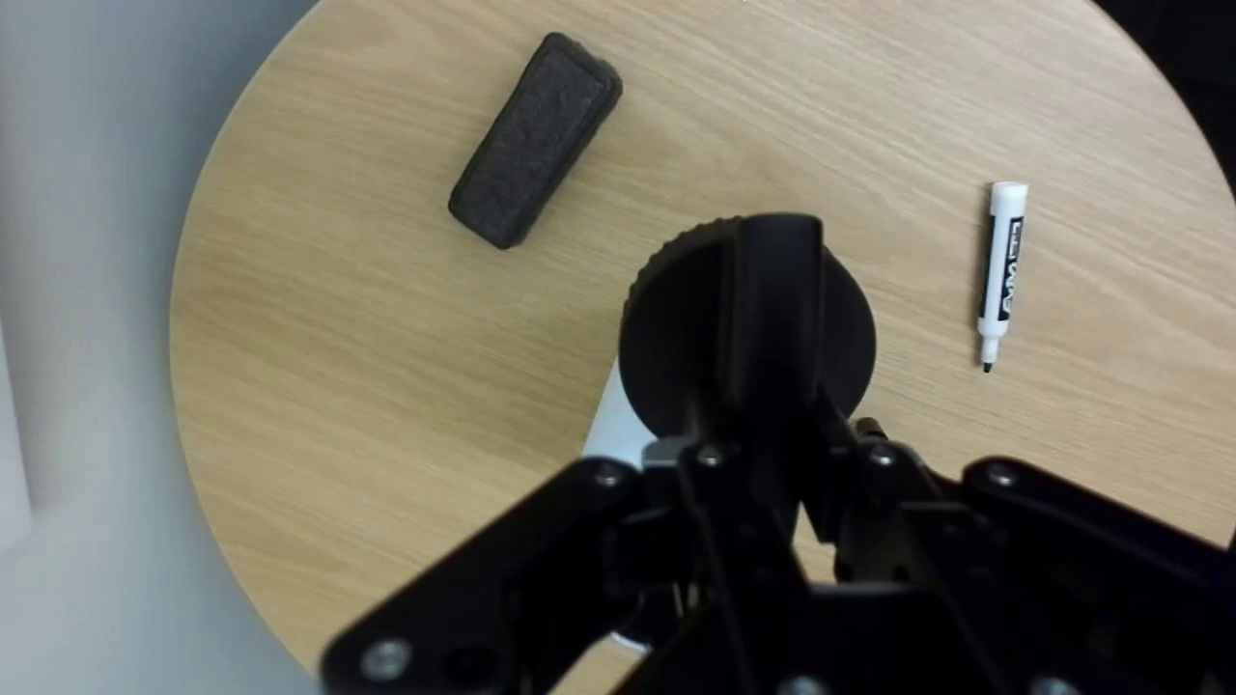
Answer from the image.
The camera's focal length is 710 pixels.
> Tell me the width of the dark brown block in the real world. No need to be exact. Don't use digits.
Five centimetres
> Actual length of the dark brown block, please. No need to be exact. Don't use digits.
Twelve centimetres
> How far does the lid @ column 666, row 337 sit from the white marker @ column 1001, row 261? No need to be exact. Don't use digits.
Thirty-two centimetres
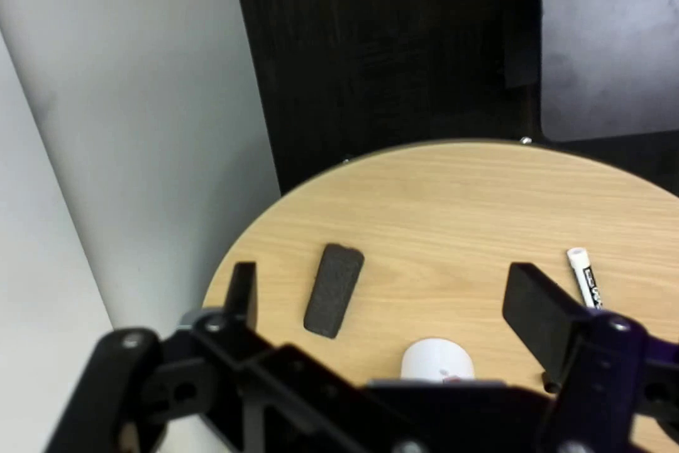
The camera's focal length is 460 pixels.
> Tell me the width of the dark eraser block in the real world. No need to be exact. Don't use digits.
Five centimetres
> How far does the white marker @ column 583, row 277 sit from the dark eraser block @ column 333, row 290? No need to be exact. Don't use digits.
Twenty-eight centimetres
